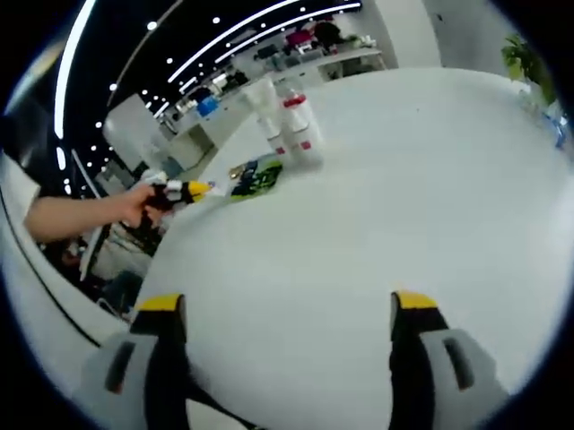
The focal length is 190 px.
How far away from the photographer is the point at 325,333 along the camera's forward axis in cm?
15.6

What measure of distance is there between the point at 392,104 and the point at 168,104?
5.455 metres

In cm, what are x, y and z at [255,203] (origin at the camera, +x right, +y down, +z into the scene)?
(-6.0, -1.6, 34.6)

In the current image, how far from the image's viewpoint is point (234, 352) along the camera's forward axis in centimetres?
17.5

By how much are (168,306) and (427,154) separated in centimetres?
36.4

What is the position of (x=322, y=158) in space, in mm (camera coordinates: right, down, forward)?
(65, -102, 338)

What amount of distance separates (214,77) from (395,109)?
547.7cm

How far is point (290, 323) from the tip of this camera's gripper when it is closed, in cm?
8.3

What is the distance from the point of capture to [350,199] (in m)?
0.253

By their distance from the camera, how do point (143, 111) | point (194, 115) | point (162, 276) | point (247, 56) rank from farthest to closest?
point (247, 56) → point (143, 111) → point (194, 115) → point (162, 276)

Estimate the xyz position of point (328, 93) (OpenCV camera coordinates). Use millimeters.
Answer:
(164, -475, 630)

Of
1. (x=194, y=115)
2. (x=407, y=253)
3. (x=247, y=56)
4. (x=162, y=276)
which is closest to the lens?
(x=407, y=253)

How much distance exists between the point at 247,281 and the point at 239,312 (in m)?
0.045

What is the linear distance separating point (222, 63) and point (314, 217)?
5654 mm

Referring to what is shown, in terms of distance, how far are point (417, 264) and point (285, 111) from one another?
295 mm

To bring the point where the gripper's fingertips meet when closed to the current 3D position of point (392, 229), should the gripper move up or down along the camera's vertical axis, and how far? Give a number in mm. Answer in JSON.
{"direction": "up", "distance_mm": 35}

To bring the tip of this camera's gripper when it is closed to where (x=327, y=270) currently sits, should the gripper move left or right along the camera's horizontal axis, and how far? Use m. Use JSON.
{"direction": "right", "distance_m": 0.034}

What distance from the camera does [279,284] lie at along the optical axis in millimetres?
217

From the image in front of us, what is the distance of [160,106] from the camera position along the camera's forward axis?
3.550m

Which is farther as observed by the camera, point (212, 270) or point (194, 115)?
point (194, 115)

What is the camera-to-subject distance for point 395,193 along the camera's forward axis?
223mm

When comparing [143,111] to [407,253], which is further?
[143,111]

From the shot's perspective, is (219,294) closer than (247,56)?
Yes

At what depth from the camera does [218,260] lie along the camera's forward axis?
293 mm

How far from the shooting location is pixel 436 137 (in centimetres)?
24.5

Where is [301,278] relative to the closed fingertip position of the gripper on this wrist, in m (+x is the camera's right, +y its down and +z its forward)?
(0.005, 0.022, 0.082)

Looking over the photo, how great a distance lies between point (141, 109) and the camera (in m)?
2.928
